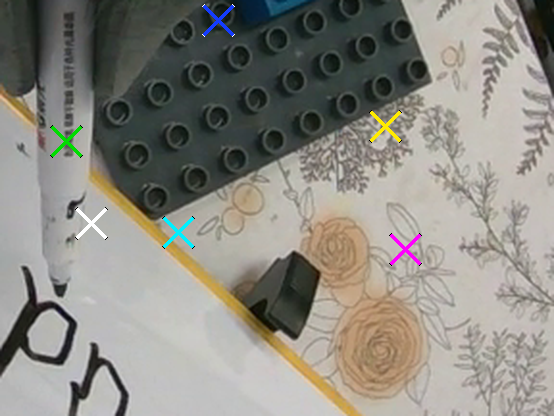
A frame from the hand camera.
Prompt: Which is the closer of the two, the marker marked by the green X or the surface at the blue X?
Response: The marker marked by the green X

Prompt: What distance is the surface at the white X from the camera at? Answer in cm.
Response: Approx. 24.4 cm

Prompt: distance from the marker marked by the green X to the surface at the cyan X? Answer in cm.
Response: Approx. 16.1 cm

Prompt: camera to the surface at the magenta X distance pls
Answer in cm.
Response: Approx. 34.6 cm

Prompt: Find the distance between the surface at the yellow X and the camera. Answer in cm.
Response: Approx. 34.0 cm

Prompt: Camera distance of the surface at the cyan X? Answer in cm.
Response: Approx. 30.2 cm

